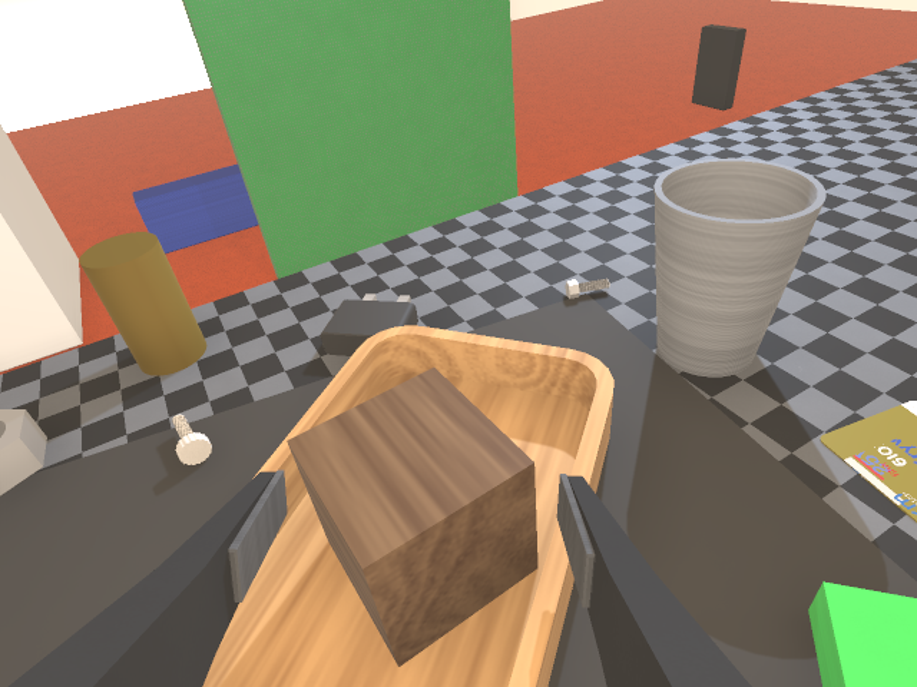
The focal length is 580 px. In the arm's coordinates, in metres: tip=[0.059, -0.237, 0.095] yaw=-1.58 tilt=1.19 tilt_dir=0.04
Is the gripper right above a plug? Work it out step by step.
Plug: at (364, 322)
Where the gripper would land if lowered vertically: (442, 583)
Offset right in the picture ≈ -0.045 m
Offset up in the picture ≈ 0.148 m
Picture right, in the arm's axes = (cos(yaw), sin(yaw)) = (cos(-1.58), sin(-1.58)) = (-0.009, -1.000)
Picture up, in the arm's axes = (-sin(yaw), cos(yaw)) = (1.000, -0.009)
Move = offset right × picture right + offset up × picture up = -0.045 × (-0.009, -1.000) + 0.148 × (1.000, -0.009) = (0.148, 0.044) m
Goal = tip + move = (0.059, -0.237) + (0.148, 0.044) = (0.207, -0.193) m
Distance to move = √(0.148² + 0.044²) = 0.154 m
Lined up (within 0.02 m)? 0.154 ≥ 0.02, so no
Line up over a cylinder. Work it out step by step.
Cylinder: at (145, 302)
Where the gripper would land if lowered vertically: (442, 583)
Offset right in the picture ≈ -0.153 m
Offset up in the picture ≈ 0.138 m
Picture right, in the arm's axes = (cos(yaw), sin(yaw)) = (cos(-1.58), sin(-1.58)) = (-0.009, -1.000)
Picture up, in the arm's axes = (-sin(yaw), cos(yaw)) = (1.000, -0.009)
Move = offset right × picture right + offset up × picture up = -0.153 × (-0.009, -1.000) + 0.138 × (1.000, -0.009) = (0.139, 0.152) m
Goal = tip + move = (0.059, -0.237) + (0.139, 0.152) = (0.198, -0.085) m
Distance to move = √(0.139² + 0.152²) = 0.206 m
Lined up already (within 0.02 m)? 0.206 ≥ 0.02, so no
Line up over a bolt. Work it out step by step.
Bolt: at (191, 442)
Where the gripper would land if lowered vertically: (442, 583)
Offset right in the picture ≈ -0.115 m
Offset up in the picture ≈ 0.067 m
Picture right, in the arm's axes = (cos(yaw), sin(yaw)) = (cos(-1.58), sin(-1.58)) = (-0.009, -1.000)
Picture up, in the arm's axes = (-sin(yaw), cos(yaw)) = (1.000, -0.009)
Move = offset right × picture right + offset up × picture up = -0.115 × (-0.009, -1.000) + 0.067 × (1.000, -0.009) = (0.068, 0.114) m
Goal = tip + move = (0.059, -0.237) + (0.068, 0.114) = (0.127, -0.123) m
Distance to move = √(0.068² + 0.114²) = 0.133 m
Lined up already (within 0.02 m)? 0.133 ≥ 0.02, so no
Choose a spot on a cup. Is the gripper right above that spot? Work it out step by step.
Cup: at (725, 258)
Where the gripper would land if lowered vertically: (442, 583)
Offset right in the picture ≈ 0.120 m
Offset up in the picture ≈ 0.095 m
Picture right, in the arm's axes = (cos(yaw), sin(yaw)) = (cos(-1.58), sin(-1.58)) = (-0.009, -1.000)
Picture up, in the arm's axes = (-sin(yaw), cos(yaw)) = (1.000, -0.009)
Move = offset right × picture right + offset up × picture up = 0.120 × (-0.009, -1.000) + 0.095 × (1.000, -0.009) = (0.094, -0.121) m
Goal = tip + move = (0.059, -0.237) + (0.094, -0.121) = (0.153, -0.358) m
Distance to move = √(0.094² + (-0.121)²) = 0.153 m
Lined up (within 0.02 m)? 0.153 ≥ 0.02, so no
